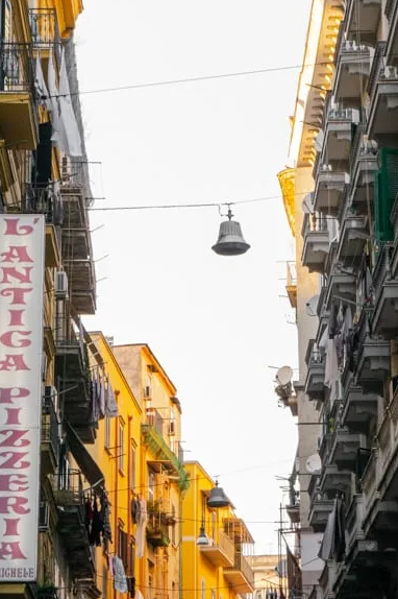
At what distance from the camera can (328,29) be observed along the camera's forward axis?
132 feet

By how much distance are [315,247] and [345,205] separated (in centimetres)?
678

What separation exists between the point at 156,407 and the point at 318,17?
31.4 metres

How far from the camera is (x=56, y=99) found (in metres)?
28.1

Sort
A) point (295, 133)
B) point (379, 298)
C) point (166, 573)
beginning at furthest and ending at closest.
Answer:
point (166, 573)
point (295, 133)
point (379, 298)

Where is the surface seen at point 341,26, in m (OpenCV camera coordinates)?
(2.53, -4.85, 30.79)

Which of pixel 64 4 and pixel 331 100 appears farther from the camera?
pixel 64 4

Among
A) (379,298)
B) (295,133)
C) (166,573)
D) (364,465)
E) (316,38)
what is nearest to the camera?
(379,298)

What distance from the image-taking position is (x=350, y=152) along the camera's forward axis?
1302 inches

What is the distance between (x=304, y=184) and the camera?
165 feet

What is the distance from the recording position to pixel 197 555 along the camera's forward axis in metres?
76.3

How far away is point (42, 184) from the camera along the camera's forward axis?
3213cm

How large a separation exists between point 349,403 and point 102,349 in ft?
76.3

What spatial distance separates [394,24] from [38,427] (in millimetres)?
7927

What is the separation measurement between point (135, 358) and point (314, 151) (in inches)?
759

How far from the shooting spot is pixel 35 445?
1976 centimetres

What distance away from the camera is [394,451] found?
2374cm

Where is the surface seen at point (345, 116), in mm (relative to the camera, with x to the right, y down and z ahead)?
(2854, -3566, 33766)

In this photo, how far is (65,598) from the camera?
41.7 meters

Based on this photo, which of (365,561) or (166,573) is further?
(166,573)

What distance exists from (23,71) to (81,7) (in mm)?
17596

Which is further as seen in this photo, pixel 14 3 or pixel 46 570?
pixel 46 570

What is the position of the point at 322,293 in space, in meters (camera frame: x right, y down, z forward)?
(2.76, -0.13, 38.77)
